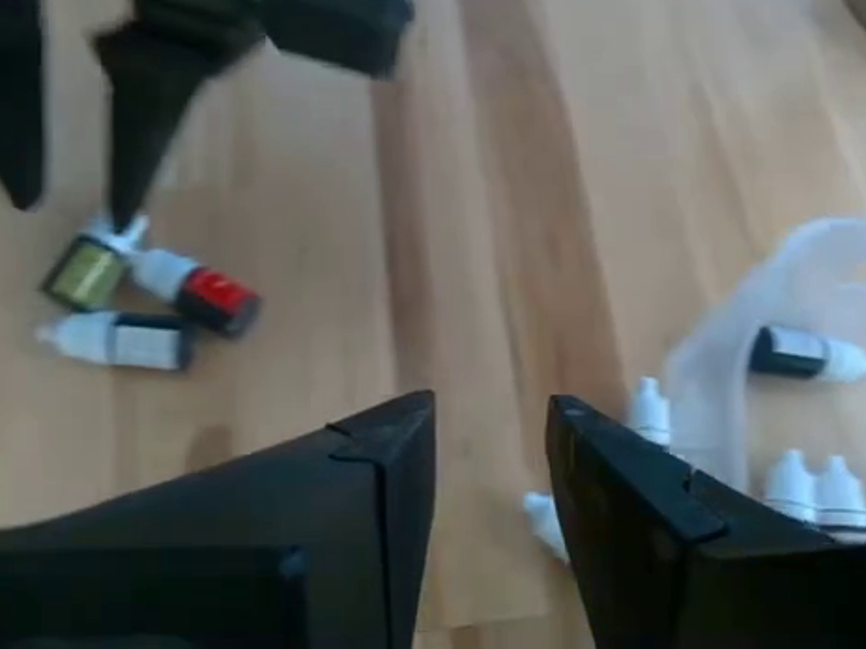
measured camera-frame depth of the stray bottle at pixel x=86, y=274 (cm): 20.0
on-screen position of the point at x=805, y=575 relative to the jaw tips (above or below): below
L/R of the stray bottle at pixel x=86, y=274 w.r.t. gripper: left
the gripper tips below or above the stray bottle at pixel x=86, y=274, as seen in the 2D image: below
